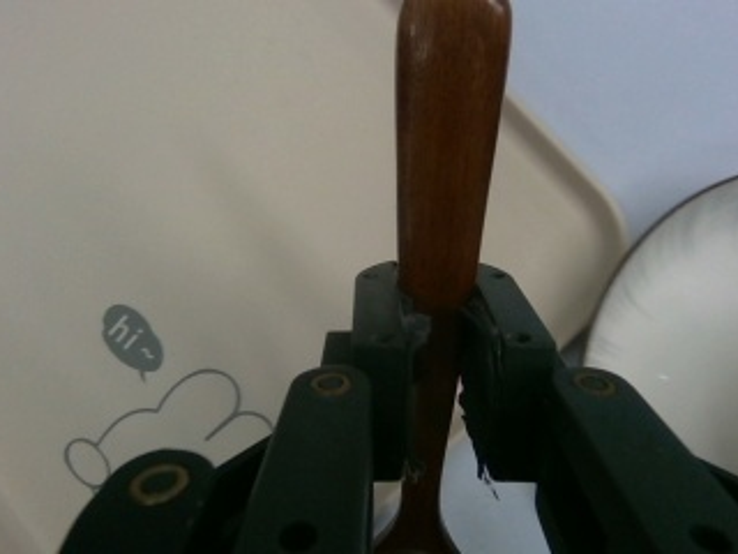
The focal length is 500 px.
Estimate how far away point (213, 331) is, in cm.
20.4
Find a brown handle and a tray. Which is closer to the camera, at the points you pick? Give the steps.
Brown handle: at (453, 31), depth: about 7.0 cm
Tray: at (148, 141), depth: about 21.5 cm
Depths: 7.0 < 21.5
Closer: brown handle
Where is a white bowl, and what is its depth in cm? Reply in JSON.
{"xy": [734, 328], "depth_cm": 19.7}
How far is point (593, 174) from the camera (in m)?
0.21
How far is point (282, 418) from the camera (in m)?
0.07
